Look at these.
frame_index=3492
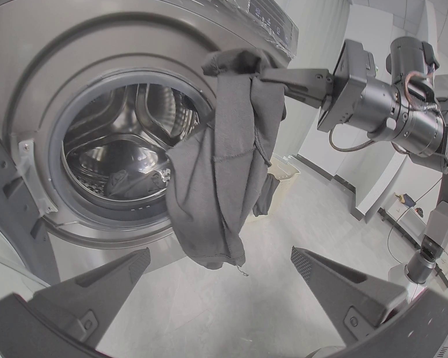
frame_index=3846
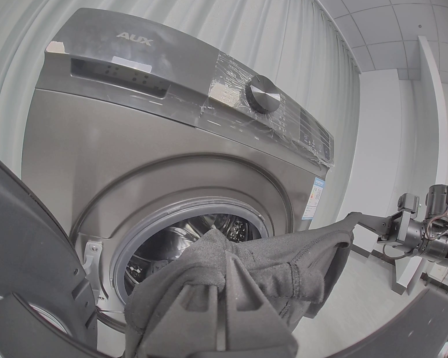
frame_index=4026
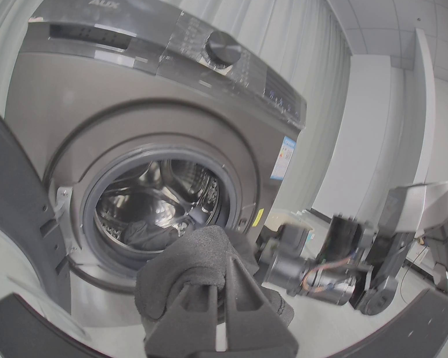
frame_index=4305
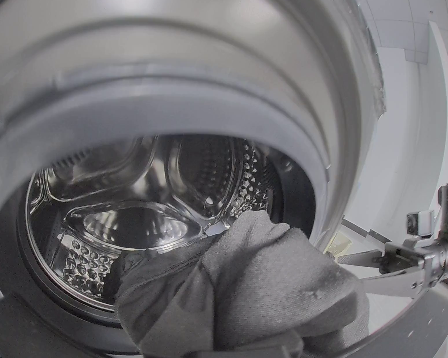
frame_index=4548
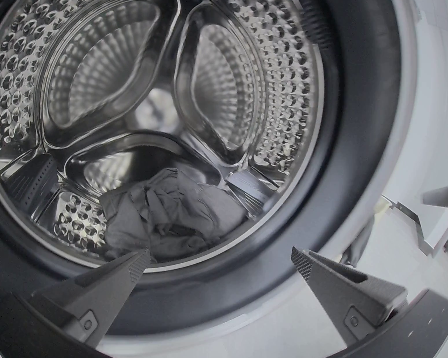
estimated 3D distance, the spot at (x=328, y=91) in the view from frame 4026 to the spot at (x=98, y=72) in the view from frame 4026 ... 210.6 centimeters
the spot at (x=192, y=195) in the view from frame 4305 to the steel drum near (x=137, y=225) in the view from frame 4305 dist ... 17.9 centimeters
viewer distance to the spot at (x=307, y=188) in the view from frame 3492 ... 156.9 centimeters
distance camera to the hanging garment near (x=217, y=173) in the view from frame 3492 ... 15.5 centimeters
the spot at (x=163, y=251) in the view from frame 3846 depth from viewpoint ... 53.4 centimeters
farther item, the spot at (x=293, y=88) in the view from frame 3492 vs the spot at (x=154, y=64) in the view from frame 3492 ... the spot at (x=154, y=64) in the view from frame 3492
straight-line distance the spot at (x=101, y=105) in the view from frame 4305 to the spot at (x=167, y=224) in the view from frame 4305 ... 44.2 centimeters
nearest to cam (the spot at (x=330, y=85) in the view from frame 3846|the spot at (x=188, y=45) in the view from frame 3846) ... the spot at (x=188, y=45) in the view from frame 3846
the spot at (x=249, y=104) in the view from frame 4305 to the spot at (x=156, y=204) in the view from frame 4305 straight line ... 36.1 centimeters
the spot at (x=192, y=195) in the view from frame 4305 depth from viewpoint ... 40.2 centimeters
